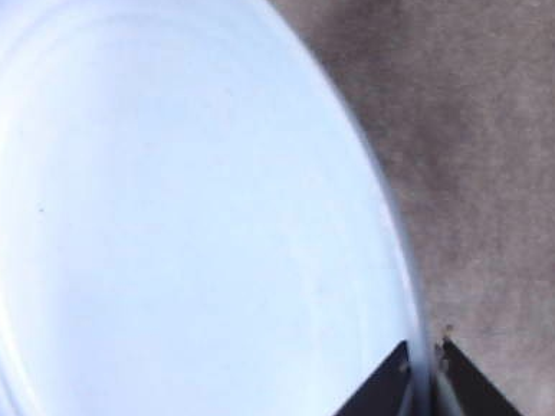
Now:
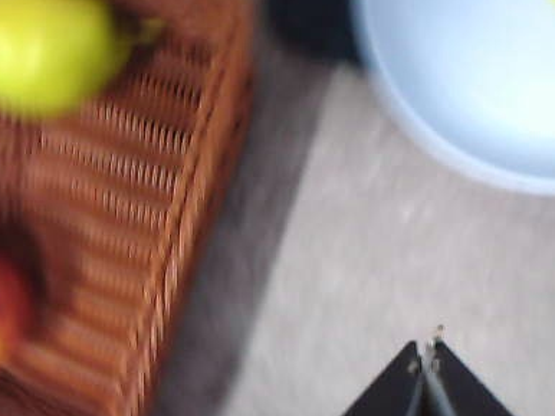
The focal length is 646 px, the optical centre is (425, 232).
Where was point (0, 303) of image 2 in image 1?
out of view
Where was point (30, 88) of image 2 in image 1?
out of view
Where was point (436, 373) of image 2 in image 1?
on the gripper
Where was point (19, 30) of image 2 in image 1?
out of view
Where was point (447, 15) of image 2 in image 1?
out of view
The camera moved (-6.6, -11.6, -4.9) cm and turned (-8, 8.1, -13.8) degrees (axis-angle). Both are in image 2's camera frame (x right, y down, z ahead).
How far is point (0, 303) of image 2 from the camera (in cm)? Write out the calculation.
Match in image 1: out of view, so can't triangulate
Estimated depth ≈ 35.1 cm
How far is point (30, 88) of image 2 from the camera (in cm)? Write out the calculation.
Match in image 1: out of view, so can't triangulate
Estimated depth ≈ 32.2 cm
